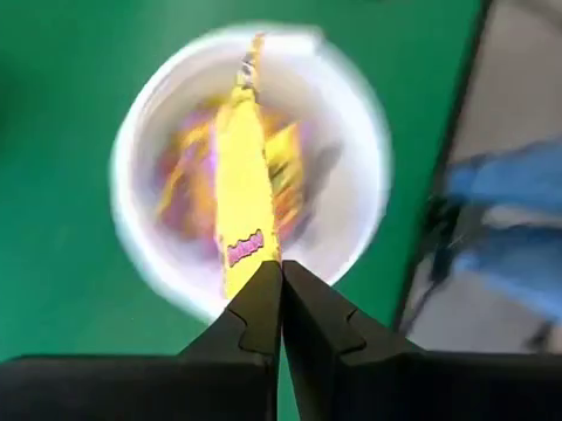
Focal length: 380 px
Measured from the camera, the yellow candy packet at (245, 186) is 120 mm away.
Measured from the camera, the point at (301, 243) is 266 mm away.
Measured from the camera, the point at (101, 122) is 269 mm away.
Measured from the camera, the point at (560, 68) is 1278 mm away.
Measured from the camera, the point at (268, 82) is 234 mm away.
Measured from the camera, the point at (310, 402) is 75 mm away.
